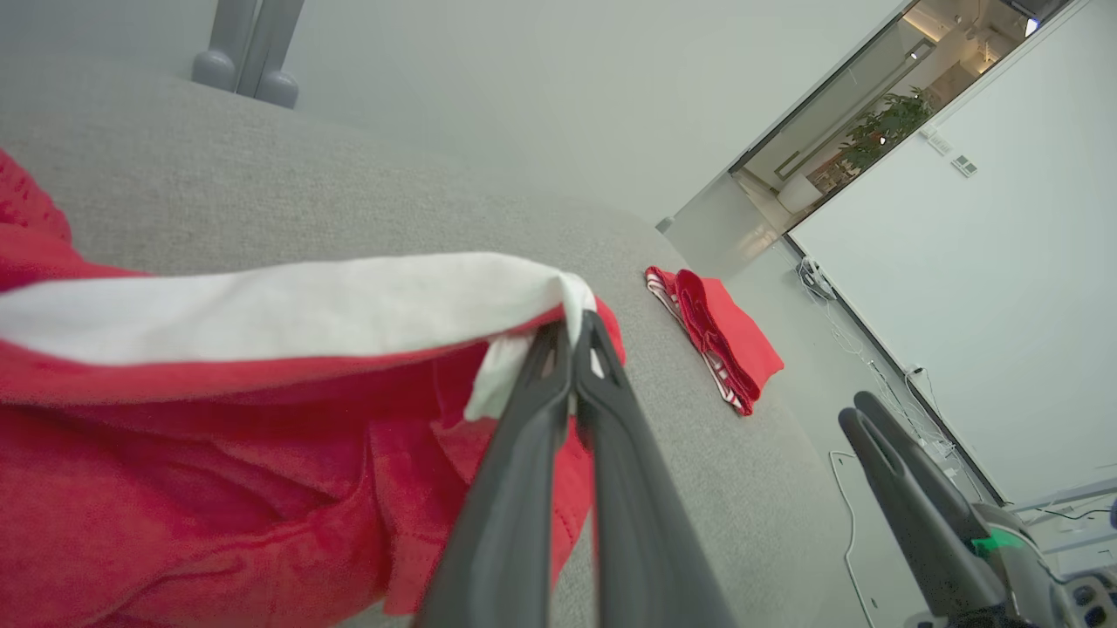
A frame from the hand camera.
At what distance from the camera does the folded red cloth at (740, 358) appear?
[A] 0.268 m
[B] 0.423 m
[B] 0.423 m

